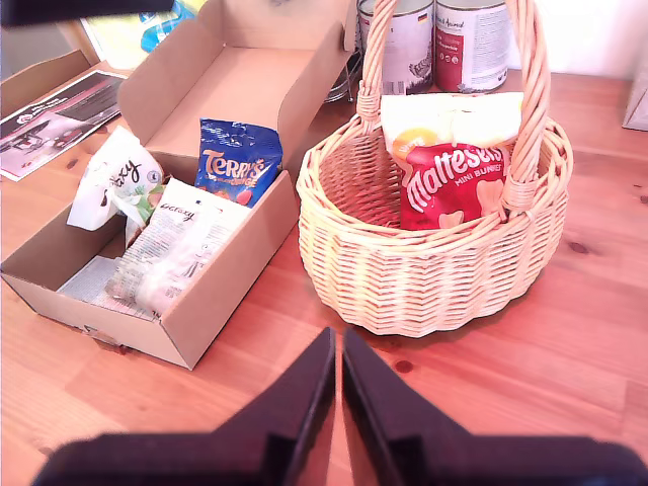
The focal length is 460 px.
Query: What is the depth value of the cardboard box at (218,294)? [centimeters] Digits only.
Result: 38.8
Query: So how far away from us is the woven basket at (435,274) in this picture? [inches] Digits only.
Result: 12.1
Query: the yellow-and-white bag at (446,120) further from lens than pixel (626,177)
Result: No.
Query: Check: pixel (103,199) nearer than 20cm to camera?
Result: No.
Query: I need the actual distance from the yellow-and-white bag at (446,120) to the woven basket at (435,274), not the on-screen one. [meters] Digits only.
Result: 0.155
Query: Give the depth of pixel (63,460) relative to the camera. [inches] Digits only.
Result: 2.1
